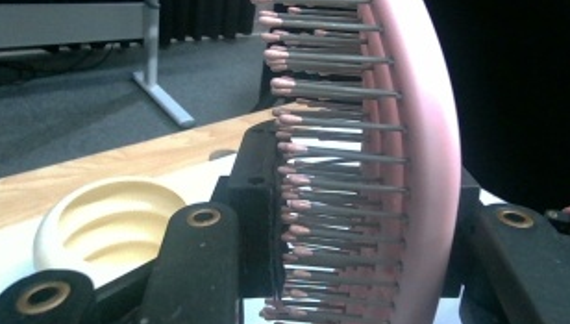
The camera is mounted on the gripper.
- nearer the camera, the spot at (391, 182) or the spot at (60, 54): The spot at (391, 182)
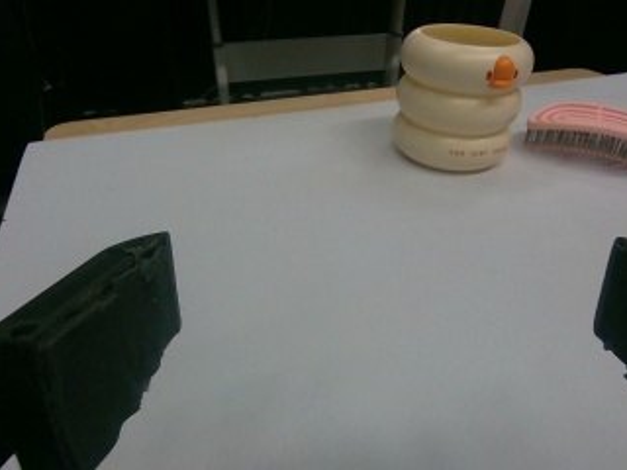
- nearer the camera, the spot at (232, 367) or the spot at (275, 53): The spot at (232, 367)
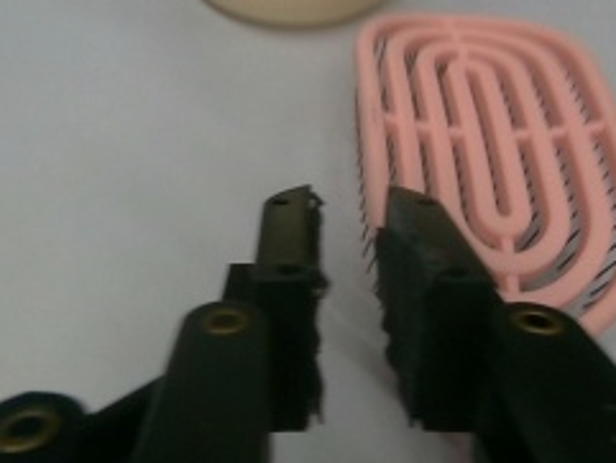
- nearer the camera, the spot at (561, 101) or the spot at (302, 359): The spot at (302, 359)
